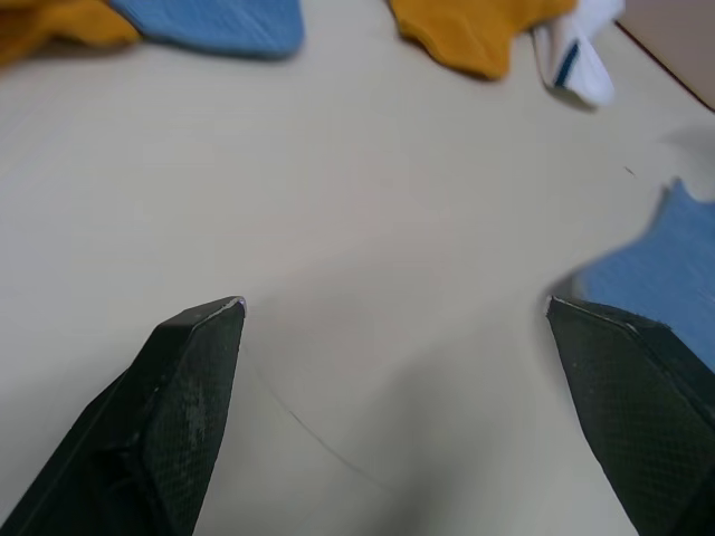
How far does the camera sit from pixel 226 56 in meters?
0.190

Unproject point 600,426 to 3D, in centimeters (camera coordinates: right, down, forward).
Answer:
(4.4, 2.8, 8.1)

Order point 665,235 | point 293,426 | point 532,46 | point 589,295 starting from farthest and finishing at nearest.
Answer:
point 532,46 → point 665,235 → point 589,295 → point 293,426

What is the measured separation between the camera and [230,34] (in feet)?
0.599

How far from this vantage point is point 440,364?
0.147 m

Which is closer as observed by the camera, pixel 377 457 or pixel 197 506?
pixel 197 506

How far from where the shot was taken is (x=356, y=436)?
4.97 inches

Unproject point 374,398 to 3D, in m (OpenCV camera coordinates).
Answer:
(0.005, 0.038, 0.134)

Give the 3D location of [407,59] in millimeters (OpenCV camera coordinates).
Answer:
(27, -119, 247)

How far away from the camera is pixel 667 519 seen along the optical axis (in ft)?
0.209

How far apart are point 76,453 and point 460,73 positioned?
0.268 metres

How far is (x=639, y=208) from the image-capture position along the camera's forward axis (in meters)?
0.253

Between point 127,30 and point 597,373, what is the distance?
0.619ft

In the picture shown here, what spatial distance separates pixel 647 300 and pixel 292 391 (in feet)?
0.545

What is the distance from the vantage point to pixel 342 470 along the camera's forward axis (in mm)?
119

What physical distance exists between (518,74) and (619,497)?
0.282m

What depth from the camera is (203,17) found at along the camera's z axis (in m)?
0.179

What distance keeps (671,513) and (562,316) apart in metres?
0.041

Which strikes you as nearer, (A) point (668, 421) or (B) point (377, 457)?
(A) point (668, 421)

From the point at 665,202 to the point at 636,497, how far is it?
25.4 cm

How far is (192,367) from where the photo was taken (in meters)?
0.071

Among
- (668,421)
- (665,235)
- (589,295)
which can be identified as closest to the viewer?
(668,421)

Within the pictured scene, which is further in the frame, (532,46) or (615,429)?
(532,46)
